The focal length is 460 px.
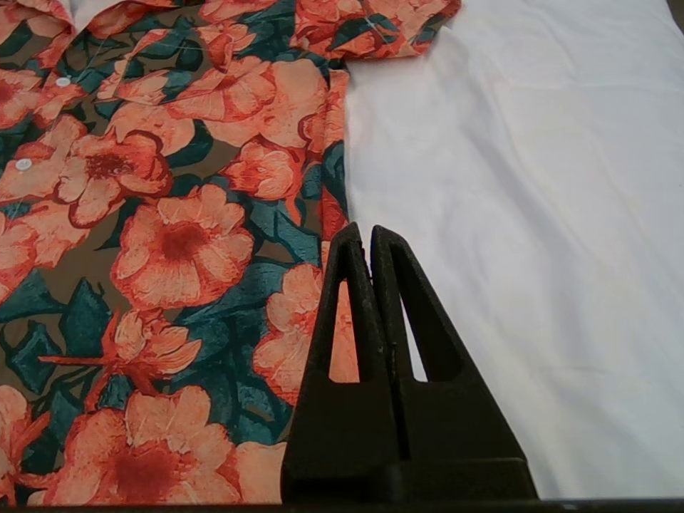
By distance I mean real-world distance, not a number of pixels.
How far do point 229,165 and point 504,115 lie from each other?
0.223 metres

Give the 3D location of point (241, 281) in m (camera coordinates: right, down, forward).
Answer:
(-0.067, 0.017, 0.300)

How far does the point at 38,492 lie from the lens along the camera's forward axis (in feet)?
0.804

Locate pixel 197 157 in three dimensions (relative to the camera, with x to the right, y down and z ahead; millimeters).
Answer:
(-117, -79, 365)

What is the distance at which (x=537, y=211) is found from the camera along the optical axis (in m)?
0.317

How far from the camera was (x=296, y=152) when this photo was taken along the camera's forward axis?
1.217 feet

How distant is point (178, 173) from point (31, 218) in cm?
11.6

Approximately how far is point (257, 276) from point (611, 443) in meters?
0.224

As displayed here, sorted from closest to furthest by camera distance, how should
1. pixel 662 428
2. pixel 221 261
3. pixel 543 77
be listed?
pixel 662 428
pixel 221 261
pixel 543 77

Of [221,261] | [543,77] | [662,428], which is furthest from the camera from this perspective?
[543,77]

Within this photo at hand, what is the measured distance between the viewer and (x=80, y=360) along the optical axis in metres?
0.281

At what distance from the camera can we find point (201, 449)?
0.824 ft

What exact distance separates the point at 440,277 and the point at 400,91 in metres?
0.185

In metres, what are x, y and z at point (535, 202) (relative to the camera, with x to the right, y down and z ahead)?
(0.135, -0.038, 0.321)

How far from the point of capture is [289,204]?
1.110ft

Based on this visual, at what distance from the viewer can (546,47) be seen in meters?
0.412

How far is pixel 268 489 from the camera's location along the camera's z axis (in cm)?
23.7

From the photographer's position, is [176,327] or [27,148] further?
[27,148]

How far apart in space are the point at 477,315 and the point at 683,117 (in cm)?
26.5

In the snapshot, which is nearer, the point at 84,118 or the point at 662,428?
the point at 662,428

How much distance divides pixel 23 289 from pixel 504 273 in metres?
0.323

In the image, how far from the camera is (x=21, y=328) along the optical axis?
291 mm

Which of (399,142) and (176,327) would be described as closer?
(176,327)
